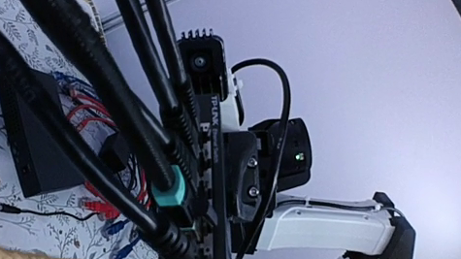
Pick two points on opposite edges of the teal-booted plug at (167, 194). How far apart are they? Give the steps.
Actual size ≈ 1.1 cm
Endpoints: (158, 204), (184, 178)
Size in pixels = √((184 - 158)² + (204 - 178)²) = 37 px
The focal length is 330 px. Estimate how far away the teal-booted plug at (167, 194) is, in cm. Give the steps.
Depth = focal length · actual size / size in pixels = 330 · 1.1 / 37 = 9.8 cm
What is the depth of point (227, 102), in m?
0.26
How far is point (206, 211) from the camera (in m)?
0.11
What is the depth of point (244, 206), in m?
0.19
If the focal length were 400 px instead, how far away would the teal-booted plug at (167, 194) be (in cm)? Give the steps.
Depth = focal length · actual size / size in pixels = 400 · 1.1 / 37 = 11.9 cm
